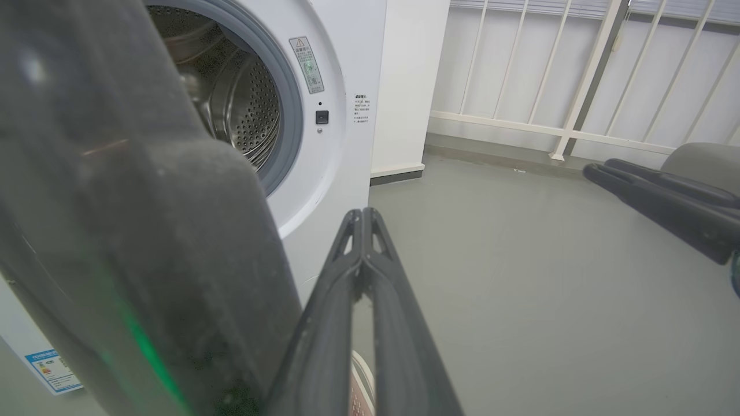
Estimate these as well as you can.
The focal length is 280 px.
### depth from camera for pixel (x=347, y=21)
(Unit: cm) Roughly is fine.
41 centimetres

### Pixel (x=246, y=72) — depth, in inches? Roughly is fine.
29 inches

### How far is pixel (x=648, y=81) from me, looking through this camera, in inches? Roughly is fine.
56 inches

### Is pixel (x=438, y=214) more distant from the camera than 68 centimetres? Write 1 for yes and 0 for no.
1

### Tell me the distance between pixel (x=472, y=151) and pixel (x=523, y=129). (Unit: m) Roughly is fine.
0.36 metres

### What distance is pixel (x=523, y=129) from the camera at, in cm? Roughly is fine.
180 centimetres

